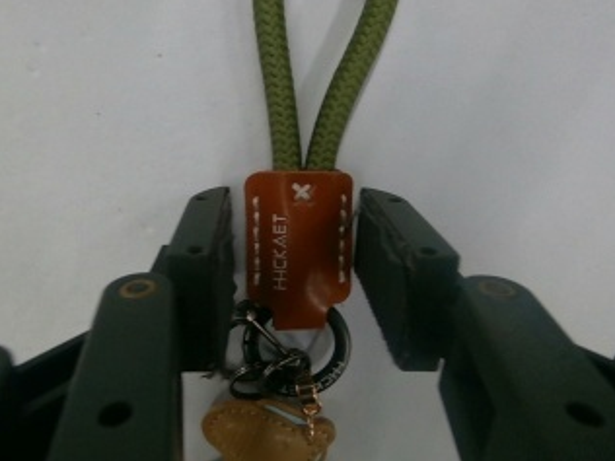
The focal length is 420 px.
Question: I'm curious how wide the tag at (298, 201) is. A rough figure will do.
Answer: Looks like 24 millimetres.

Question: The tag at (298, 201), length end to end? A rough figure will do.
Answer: Best guess, 39 millimetres.

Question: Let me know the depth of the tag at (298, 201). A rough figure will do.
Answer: Estimated at 99 millimetres.

